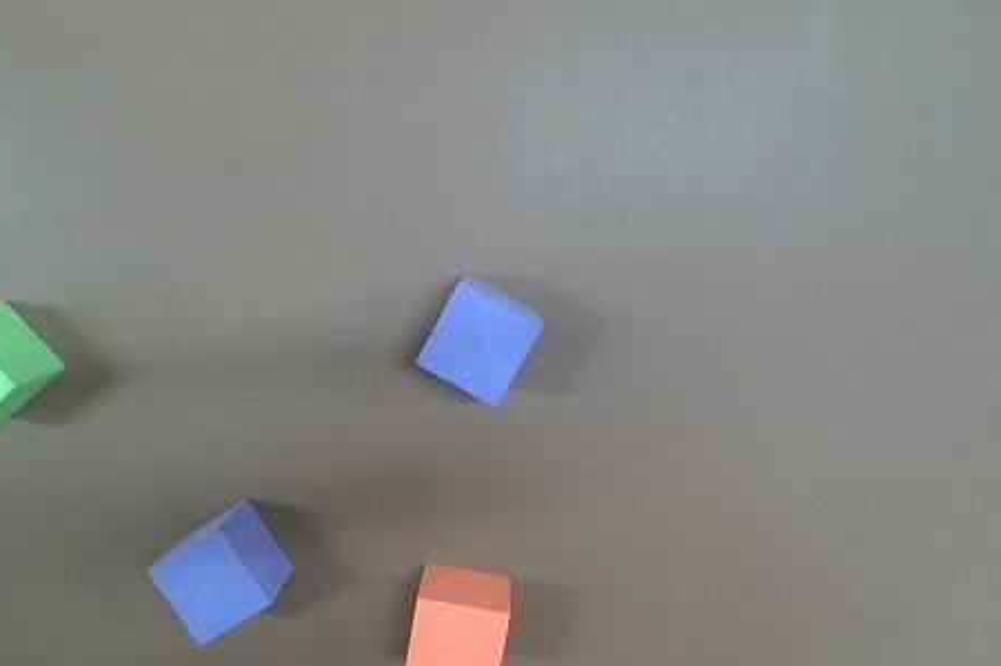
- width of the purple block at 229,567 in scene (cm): 7.5
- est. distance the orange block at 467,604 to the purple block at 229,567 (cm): 15.5
